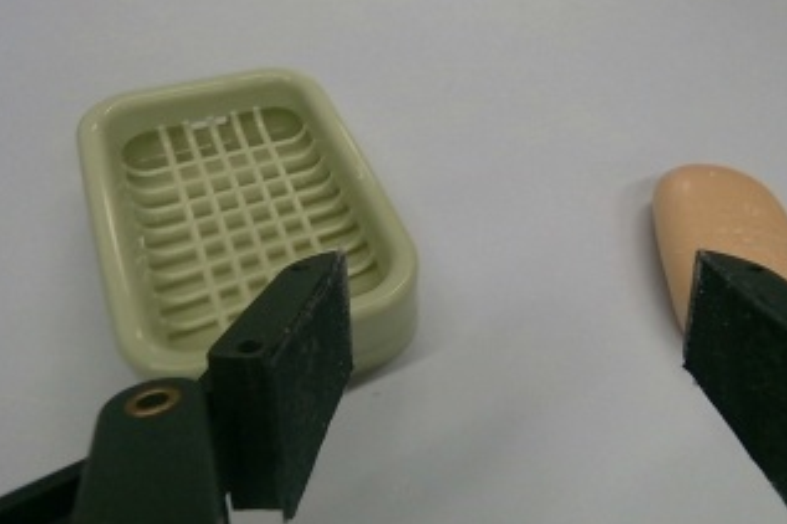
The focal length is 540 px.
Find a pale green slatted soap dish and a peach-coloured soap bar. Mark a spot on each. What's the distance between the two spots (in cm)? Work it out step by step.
Pale green slatted soap dish: at (232, 187), depth ~ 19.3 cm
Peach-coloured soap bar: at (718, 212), depth ~ 20.7 cm
Gap across the image ~ 18.2 cm
Depth gap = 20.7 - 19.3 = 1.4 cm
Distance = sqrt(gap across the image**2 + depth gap**2) = sqrt(18.2**2 + 1.4**2) = 18.3 cm
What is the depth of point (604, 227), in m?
0.228
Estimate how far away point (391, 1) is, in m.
0.318
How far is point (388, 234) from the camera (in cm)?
16.9
